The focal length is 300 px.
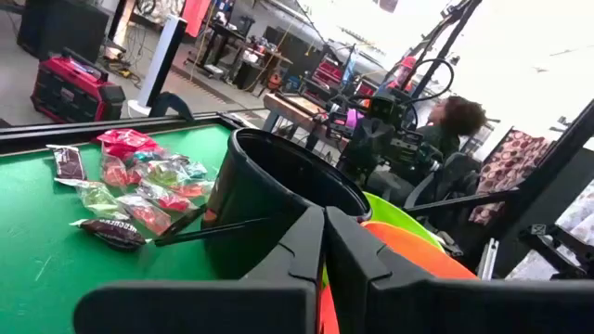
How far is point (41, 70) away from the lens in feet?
6.189

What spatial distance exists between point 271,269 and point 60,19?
11.911 feet

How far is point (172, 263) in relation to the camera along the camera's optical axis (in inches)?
12.11

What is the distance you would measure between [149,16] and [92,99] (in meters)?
3.533

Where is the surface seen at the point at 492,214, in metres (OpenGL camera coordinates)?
(0.470, -0.109, -0.725)

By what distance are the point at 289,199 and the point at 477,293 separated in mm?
199

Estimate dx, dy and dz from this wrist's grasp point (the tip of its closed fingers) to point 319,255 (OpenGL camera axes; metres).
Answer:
(-0.005, -0.001, 0.038)

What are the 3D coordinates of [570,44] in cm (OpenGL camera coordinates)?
(342.3, 158.4, -376.0)

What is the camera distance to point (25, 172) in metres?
0.315

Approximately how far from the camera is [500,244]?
75.6cm

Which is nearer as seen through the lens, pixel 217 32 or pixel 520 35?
pixel 520 35

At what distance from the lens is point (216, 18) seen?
15.938ft

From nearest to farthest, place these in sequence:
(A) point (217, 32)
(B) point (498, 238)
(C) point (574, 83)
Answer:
(B) point (498, 238) < (C) point (574, 83) < (A) point (217, 32)

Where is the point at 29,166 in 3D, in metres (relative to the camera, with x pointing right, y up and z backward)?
(-0.293, 0.003, -0.323)

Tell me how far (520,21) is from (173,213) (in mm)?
5092

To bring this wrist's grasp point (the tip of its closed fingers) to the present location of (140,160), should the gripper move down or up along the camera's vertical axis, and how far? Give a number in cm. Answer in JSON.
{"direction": "up", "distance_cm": 3.1}

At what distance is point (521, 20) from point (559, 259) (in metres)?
4.744

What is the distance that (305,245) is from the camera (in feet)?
0.242

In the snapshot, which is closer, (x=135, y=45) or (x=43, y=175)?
(x=43, y=175)

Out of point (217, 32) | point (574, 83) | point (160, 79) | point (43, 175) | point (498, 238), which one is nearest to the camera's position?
point (43, 175)

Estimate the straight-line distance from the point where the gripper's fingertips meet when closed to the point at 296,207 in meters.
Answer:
0.124

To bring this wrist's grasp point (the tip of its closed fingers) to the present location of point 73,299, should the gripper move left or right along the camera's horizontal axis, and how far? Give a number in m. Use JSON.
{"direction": "left", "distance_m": 0.183}

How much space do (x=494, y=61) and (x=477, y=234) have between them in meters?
4.420

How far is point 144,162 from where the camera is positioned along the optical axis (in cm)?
39.6

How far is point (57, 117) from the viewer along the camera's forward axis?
1.952m

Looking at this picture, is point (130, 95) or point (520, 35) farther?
point (520, 35)

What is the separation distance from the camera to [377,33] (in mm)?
4765
